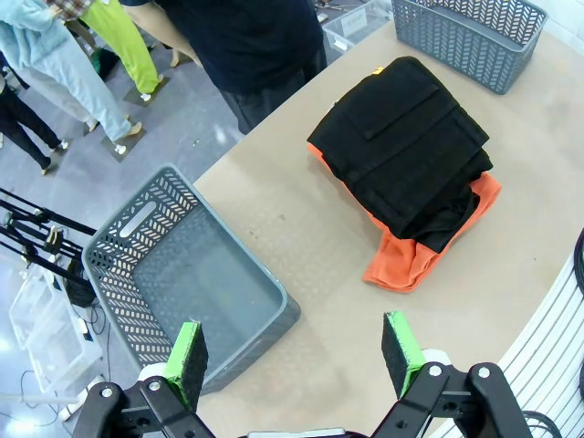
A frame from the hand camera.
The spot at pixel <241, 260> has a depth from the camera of 0.532 m.
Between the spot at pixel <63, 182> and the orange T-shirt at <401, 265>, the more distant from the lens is the spot at pixel <63, 182>.
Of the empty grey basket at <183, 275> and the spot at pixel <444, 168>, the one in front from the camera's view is the spot at pixel <444, 168>.
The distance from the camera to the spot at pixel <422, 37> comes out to 0.575 m.
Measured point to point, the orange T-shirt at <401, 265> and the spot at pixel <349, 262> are 0.082 m apart.
